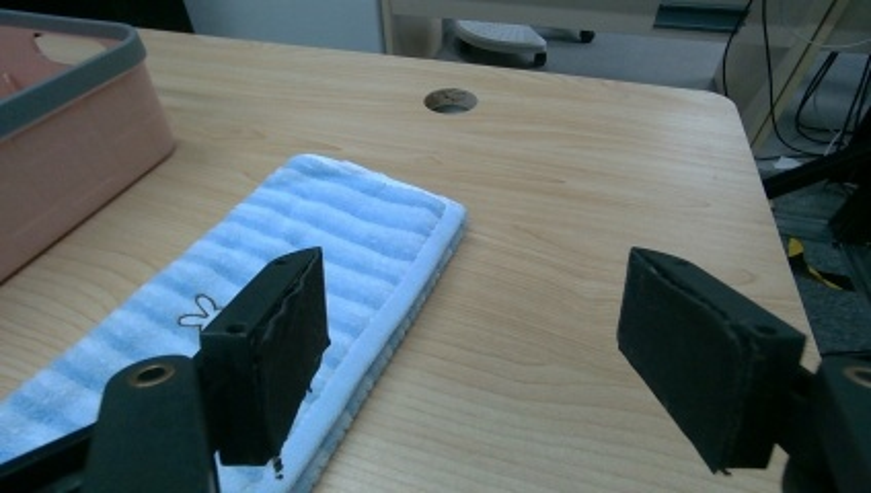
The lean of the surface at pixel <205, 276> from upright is 82 deg.
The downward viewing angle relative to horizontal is 45 deg.
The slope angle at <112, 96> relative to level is 84 deg.
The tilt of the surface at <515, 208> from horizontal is 0 deg.
